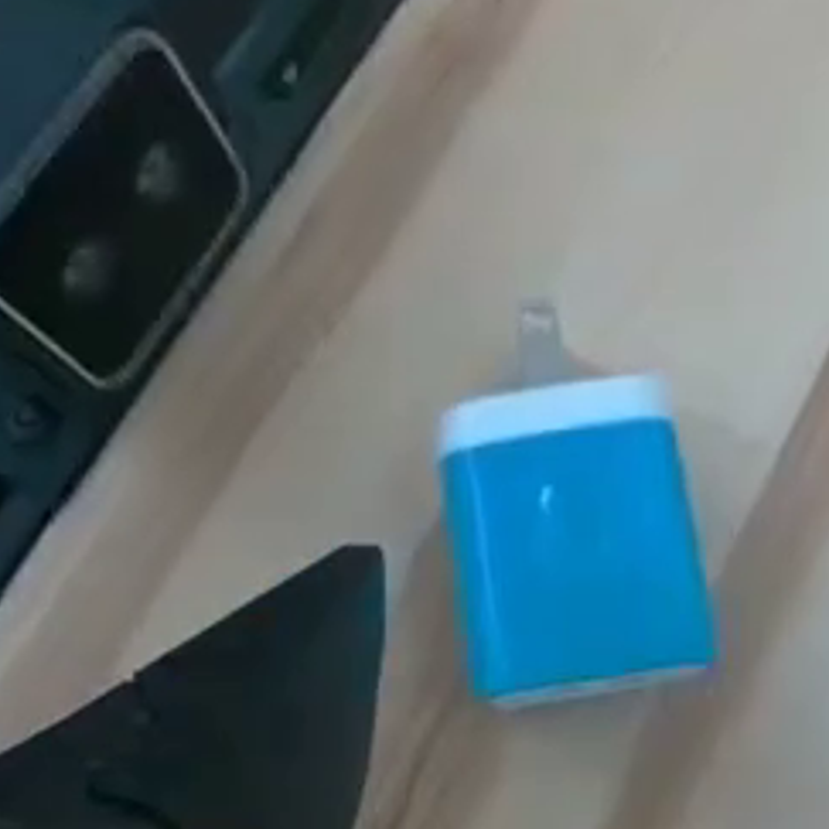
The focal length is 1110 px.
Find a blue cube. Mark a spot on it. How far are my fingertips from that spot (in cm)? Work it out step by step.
Where the fingertips would meet: at (625, 584), depth ≈ 10.9 cm
Blue cube: at (571, 523), depth ≈ 14.2 cm
Ahead = object depth - fingertip depth = 14.2 - 10.9 = 3.3 cm
Right of the fingertips ≈ -0.4 cm
Down from the fingertips ≈ -0.2 cm
Distance = sqrt(ahead^2 + right^2 + down^2) = sqrt(3.3^2 + (-0.4)^2 + (-0.2)^2) = 3.3 cm
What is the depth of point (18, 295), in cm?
14.8
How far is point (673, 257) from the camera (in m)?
0.192
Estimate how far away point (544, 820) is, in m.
0.162
